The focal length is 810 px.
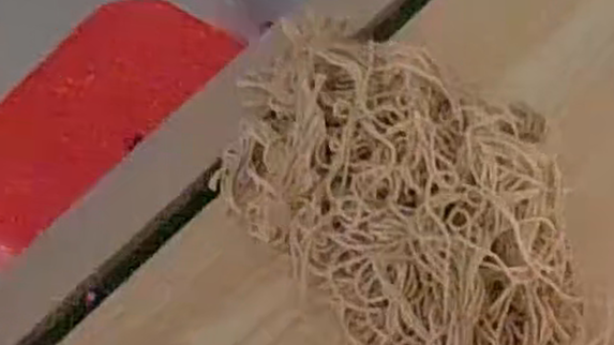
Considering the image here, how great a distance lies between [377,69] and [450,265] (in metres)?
0.13

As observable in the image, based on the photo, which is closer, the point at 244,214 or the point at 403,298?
the point at 403,298

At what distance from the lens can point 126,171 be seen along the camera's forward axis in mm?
545

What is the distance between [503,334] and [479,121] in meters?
0.12

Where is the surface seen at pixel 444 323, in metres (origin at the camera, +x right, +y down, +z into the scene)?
(0.071, 0.078, 0.408)

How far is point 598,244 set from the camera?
44.6cm

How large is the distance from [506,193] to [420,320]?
80mm

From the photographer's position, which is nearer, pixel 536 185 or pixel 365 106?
pixel 536 185

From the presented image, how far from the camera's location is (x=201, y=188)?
50.4cm

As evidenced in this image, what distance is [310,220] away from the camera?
0.45m

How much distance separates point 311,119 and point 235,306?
115 mm

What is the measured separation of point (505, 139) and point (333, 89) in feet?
0.35

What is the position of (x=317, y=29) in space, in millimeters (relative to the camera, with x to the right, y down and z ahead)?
(8, -92, 533)

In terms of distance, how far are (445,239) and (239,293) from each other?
12.2cm

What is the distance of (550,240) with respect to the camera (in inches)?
16.39

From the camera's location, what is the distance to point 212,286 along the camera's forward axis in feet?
1.54

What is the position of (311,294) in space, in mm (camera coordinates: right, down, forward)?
(3, 67, 446)

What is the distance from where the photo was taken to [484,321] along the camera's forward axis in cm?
40.1

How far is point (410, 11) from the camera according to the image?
0.54 m

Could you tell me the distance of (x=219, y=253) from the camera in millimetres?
477
